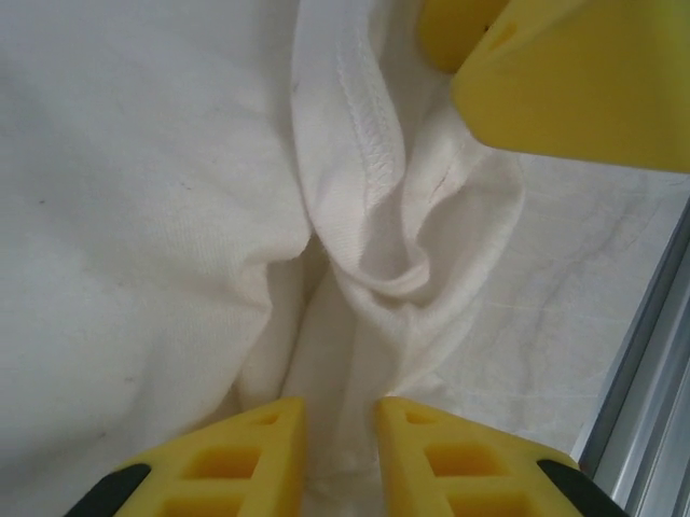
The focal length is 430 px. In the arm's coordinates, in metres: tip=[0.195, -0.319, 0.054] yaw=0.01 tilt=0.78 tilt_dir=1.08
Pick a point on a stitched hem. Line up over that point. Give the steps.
Stitched hem: at (360, 119)
Going straight down, the gripper lands at: (338, 418)
Error right in the picture: about -0.005 m, ignoring height (the point only appears right of the landing spot because of the viewpoint)
Error up in the picture: about 0.061 m
Picture right, in the arm's axes = (cos(yaw), sin(yaw)) = (cos(0.01), sin(0.01)) = (1.000, 0.010)
Picture up, in the arm's axes = (-sin(yaw), cos(yaw)) = (-0.010, 1.000)
Move = error right * picture right + error up * picture up = -0.005 * (1.000, 0.010) + 0.061 * (-0.010, 1.000) = (-0.006, 0.061) m
Goal = tip + move = (0.195, -0.319) + (-0.006, 0.061) = (0.189, -0.258) m
Distance to move = sqrt((-0.006)^2 + 0.061^2) = 0.061 m
Lined up before the move (within 0.02 m)? 0.061 >= 0.02, so no
